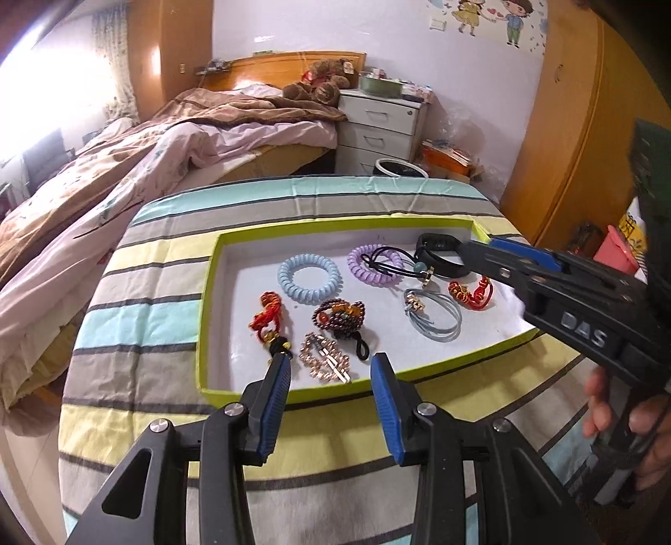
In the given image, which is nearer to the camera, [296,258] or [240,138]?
[296,258]

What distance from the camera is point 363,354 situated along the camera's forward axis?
0.591 feet

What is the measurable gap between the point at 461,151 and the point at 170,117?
1.976 m

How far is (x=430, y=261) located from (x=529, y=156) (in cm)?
132.2

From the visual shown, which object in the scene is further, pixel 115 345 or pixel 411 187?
pixel 411 187

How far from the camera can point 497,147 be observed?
1145mm

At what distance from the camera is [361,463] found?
13.3 centimetres

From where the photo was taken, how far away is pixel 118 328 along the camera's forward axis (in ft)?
0.557

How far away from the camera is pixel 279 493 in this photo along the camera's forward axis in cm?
11.6

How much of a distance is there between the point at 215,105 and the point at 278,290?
171.6 centimetres

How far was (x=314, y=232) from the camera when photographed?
0.778 ft

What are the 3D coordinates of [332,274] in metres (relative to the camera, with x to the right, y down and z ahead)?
(0.000, -0.016, 0.221)

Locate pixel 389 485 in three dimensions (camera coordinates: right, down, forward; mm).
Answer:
(35, 118, 123)

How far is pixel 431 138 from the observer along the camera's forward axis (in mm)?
1256

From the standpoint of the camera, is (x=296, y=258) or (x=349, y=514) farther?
(x=296, y=258)

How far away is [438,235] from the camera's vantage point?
0.255 meters

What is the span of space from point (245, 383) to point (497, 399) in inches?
7.49

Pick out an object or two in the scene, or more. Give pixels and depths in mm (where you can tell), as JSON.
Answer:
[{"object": "striped cloth", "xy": [168, 294], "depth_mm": 204}, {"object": "black wristband", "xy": [440, 260], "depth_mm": 231}, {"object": "rose-gold clip", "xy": [325, 361], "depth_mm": 173}, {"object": "purple coil band", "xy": [355, 266]}, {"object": "wooden wardrobe", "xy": [566, 147]}, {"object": "blue coil band", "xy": [309, 279]}]
